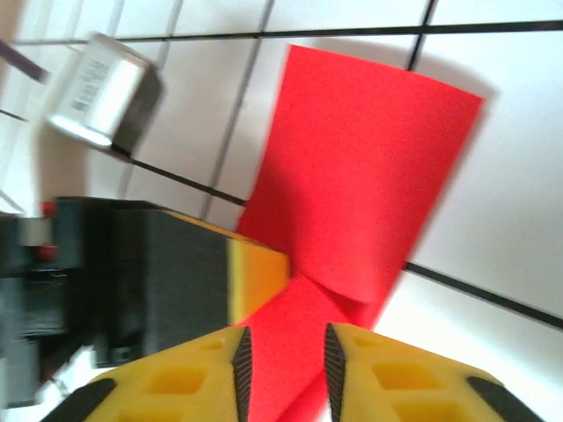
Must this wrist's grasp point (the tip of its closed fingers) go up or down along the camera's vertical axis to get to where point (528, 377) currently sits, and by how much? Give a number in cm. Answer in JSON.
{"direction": "down", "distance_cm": 2.0}

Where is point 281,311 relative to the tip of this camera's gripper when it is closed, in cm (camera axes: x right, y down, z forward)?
(-0.2, 1.4, 8.1)

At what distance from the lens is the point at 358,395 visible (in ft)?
0.197

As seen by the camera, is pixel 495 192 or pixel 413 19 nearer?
pixel 495 192

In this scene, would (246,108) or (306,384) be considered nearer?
(306,384)

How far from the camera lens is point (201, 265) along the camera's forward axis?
5.35 inches

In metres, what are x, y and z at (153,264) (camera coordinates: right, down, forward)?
(-0.049, 0.019, 0.132)

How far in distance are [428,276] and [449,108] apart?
67mm

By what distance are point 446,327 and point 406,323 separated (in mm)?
15

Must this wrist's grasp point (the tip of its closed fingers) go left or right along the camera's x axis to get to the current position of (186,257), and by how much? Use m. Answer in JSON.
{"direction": "left", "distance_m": 0.039}

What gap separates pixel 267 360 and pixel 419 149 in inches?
4.89

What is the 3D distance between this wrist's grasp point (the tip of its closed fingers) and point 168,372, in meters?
0.034

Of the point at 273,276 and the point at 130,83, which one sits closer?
the point at 130,83

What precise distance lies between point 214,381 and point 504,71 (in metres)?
0.146

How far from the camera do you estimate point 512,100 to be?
12.8cm

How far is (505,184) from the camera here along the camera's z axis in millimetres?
126

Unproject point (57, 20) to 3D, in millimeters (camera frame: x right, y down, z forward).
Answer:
(-271, -235, 417)

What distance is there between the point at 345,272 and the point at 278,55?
12.9 cm

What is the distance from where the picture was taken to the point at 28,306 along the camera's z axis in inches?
4.19

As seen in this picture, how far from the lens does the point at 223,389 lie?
0.208 feet

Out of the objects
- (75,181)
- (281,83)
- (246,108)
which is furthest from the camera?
(246,108)

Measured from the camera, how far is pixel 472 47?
0.454 ft

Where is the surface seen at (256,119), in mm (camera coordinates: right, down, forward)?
(-14, -56, 202)

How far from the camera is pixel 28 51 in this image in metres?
0.466

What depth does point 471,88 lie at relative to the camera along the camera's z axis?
0.137m

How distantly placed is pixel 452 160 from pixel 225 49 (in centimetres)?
16.3

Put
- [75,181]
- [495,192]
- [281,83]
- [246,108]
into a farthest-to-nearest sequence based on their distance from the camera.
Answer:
[246,108] > [281,83] > [75,181] > [495,192]
